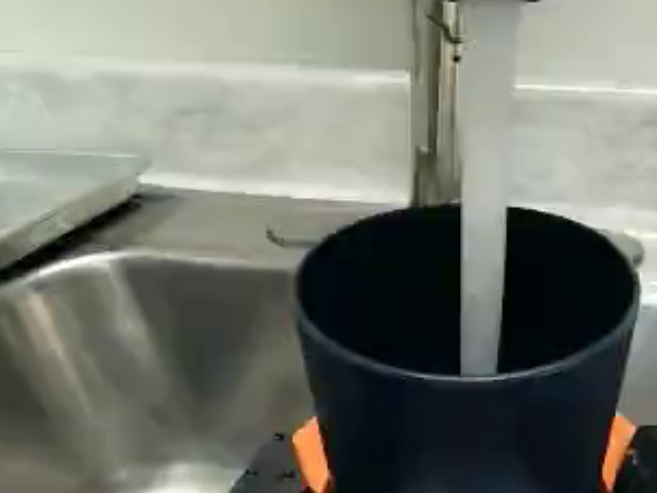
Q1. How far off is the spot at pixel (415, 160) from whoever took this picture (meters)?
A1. 0.336 meters

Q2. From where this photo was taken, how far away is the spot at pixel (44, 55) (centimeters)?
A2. 54.2 centimeters

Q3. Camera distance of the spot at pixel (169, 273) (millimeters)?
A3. 390 millimeters

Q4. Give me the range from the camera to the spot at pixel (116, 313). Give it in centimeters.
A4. 40.2 centimeters

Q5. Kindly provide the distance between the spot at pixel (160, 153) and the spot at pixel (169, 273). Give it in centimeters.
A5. 15.7 centimeters

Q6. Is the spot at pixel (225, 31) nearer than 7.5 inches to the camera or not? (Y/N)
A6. N

